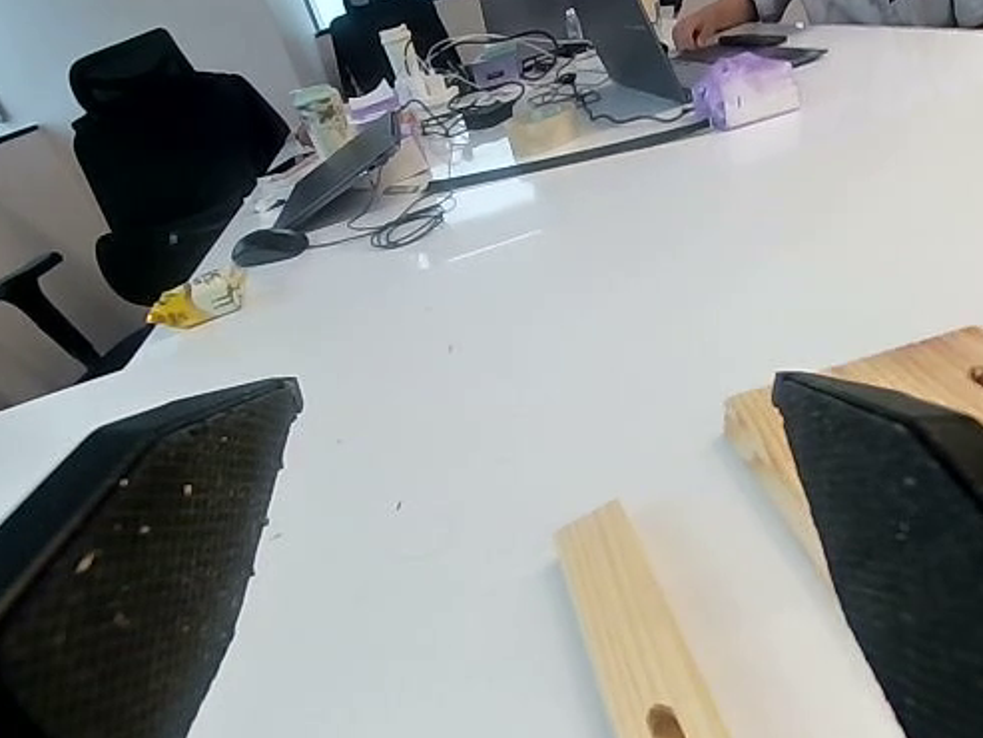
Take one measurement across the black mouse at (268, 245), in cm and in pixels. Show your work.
Physical size ≈ 9.9 cm
Opposite edges: (233, 251), (308, 240)
Size in the image = √((308 − 233)² + (251 − 240)²) = 76 px
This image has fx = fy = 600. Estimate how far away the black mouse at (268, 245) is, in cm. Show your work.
Distance from the camera = focal length × physical size / size in the image = 600 × 9.9 / 76 = 78.2 cm
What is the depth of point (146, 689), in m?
0.060
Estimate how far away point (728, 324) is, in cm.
41.0
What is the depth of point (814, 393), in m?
0.083
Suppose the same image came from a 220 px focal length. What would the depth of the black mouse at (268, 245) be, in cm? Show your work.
Distance from the camera = focal length × physical size / size in the image = 220 × 9.9 / 76 = 28.7 cm
